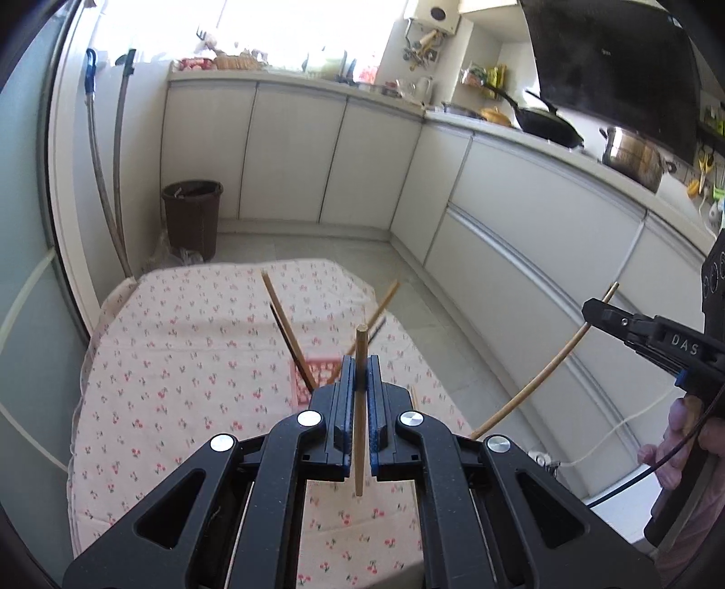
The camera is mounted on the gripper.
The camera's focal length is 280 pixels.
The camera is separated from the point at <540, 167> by 656 mm.
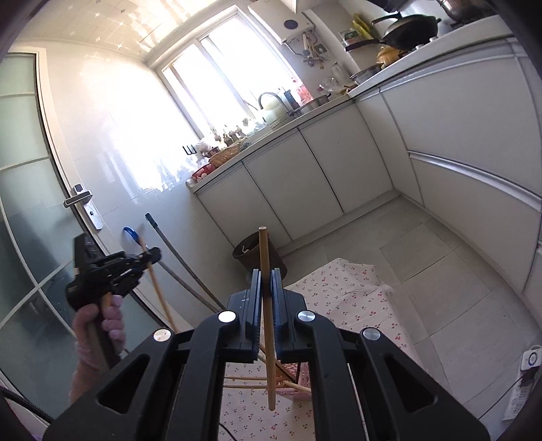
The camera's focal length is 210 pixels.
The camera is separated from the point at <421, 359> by 412 mm.
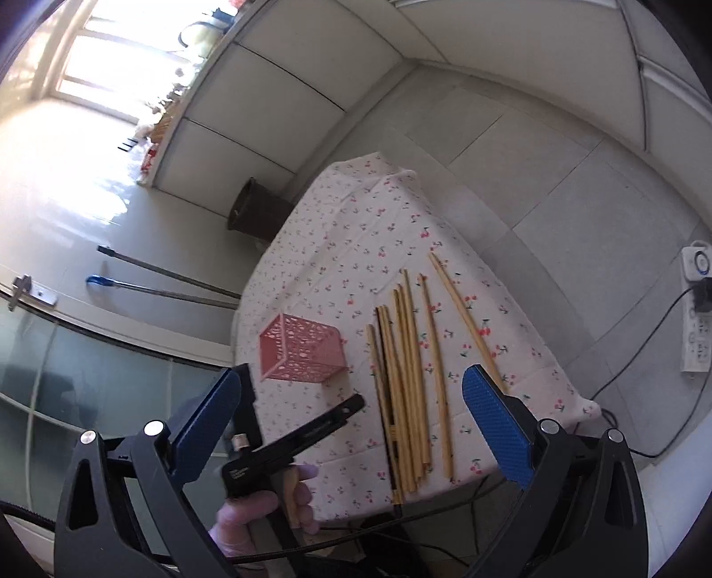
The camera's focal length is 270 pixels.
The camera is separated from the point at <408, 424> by 280 mm.
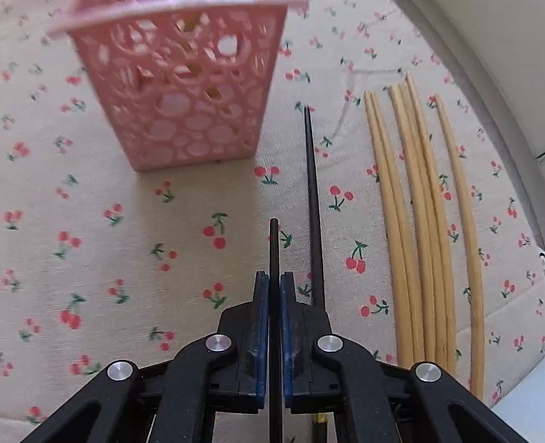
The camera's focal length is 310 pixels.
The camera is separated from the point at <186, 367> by 70 mm.
